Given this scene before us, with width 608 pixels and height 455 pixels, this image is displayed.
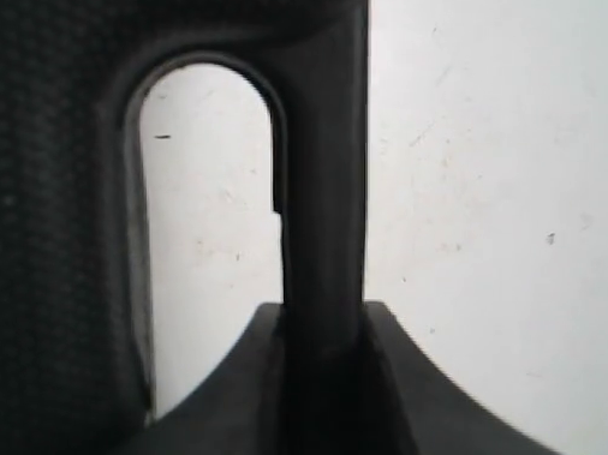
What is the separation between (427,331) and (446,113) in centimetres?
8.0

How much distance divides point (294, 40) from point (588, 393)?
0.792 feet

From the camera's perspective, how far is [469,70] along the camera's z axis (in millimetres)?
205

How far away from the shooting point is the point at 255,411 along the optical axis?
7.7 cm

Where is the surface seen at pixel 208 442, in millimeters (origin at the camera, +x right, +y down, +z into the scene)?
(-11, 24, 68)

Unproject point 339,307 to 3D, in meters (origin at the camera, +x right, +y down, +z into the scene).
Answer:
(0.006, 0.013, 0.097)

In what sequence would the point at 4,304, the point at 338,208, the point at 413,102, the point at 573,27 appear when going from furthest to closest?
the point at 573,27 > the point at 413,102 > the point at 338,208 > the point at 4,304

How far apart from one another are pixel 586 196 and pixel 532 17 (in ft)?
0.250

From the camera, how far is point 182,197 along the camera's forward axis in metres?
0.171

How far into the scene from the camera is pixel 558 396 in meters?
0.253

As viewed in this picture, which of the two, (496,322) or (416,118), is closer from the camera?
(416,118)

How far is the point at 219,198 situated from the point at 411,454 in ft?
0.397

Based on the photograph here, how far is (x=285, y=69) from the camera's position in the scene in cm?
8.3

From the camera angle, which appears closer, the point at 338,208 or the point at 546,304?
the point at 338,208

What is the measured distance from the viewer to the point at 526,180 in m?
0.225

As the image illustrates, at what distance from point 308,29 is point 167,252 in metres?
0.108

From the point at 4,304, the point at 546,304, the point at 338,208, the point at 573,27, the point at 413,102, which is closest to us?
the point at 4,304

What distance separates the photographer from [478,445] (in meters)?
0.068

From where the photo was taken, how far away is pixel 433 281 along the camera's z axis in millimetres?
215

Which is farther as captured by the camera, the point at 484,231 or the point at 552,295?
the point at 552,295

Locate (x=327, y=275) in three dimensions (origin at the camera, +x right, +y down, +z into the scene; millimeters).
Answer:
(4, 8, 95)

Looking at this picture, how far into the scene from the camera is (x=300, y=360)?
10.0 centimetres

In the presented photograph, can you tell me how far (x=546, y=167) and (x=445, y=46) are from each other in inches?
2.60
